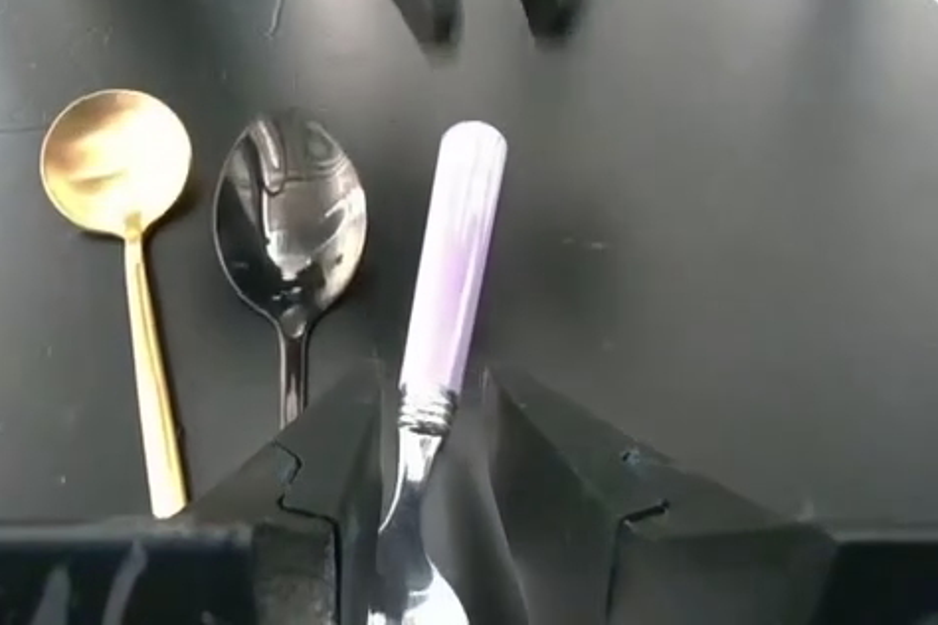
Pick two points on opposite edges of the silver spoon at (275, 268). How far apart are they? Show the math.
Real size ≈ 3.0 cm
Edge pixels: (224, 268), (355, 268)
Apparent size = 355 - 224 = 131 px
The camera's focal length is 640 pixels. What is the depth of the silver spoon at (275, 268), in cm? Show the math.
Depth = focal length · real size / apparent size = 640 · 3.0 / 131 = 14.7 cm
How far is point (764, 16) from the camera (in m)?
0.209
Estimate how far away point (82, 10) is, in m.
0.221
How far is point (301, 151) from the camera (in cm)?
14.8
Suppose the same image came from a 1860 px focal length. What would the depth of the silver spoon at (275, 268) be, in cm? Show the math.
Depth = focal length · real size / apparent size = 1860 · 3.0 / 131 = 42.6 cm
